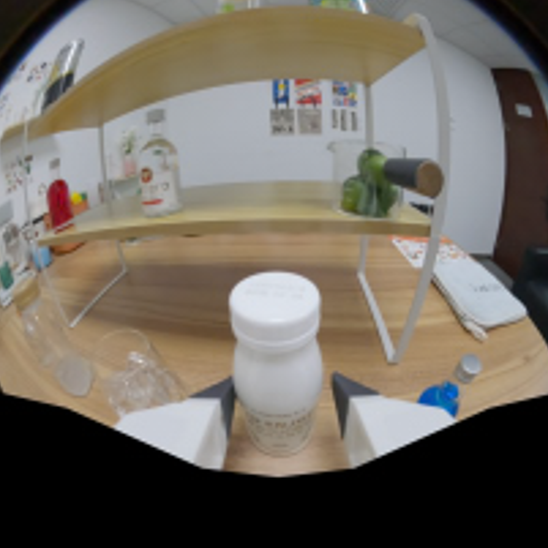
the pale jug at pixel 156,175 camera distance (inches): 6.6
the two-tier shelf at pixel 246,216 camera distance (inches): 6.5
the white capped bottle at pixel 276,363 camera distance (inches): 3.8
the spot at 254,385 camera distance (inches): 4.0
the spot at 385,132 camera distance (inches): 61.3
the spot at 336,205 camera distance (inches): 6.8
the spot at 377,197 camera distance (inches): 5.8
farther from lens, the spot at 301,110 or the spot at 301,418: spot at 301,110
